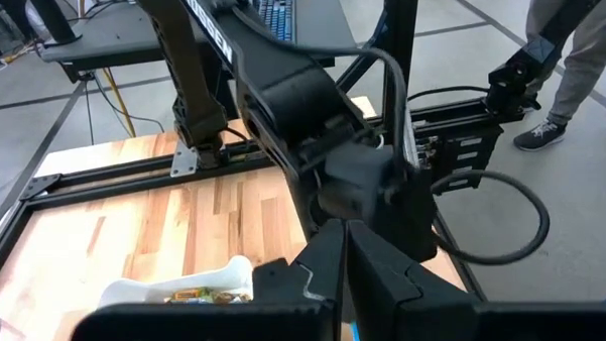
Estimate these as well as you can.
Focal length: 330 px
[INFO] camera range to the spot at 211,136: 60 cm
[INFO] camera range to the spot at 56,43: 85 cm
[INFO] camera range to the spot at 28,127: 250 cm
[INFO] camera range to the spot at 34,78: 303 cm
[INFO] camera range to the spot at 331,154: 25 cm
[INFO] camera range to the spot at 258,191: 61 cm
